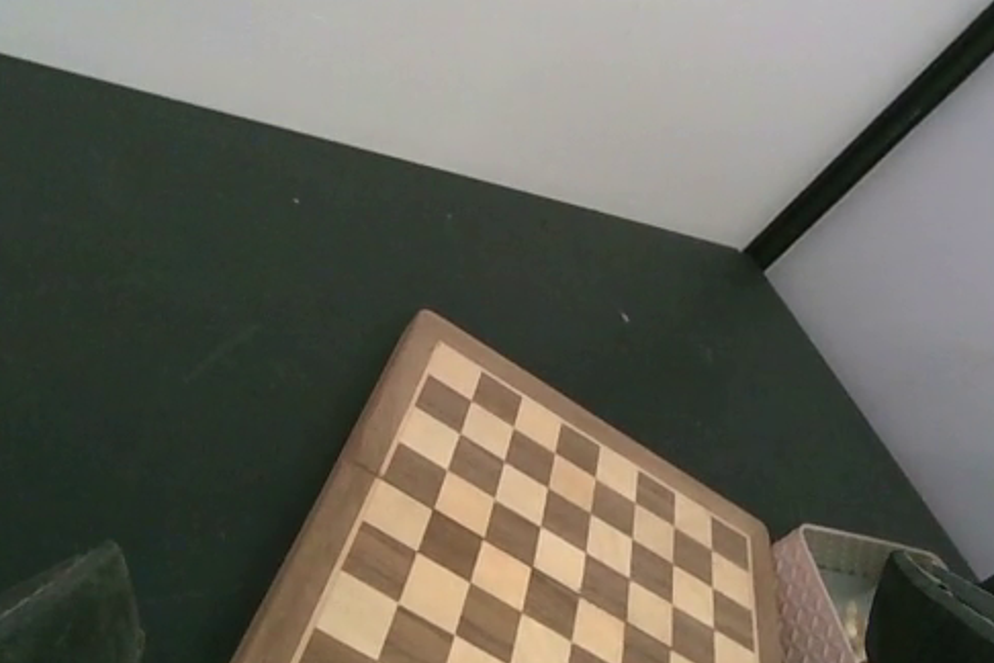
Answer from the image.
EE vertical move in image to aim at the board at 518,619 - down
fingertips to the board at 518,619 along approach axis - 217 mm
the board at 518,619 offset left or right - 5 mm to the right
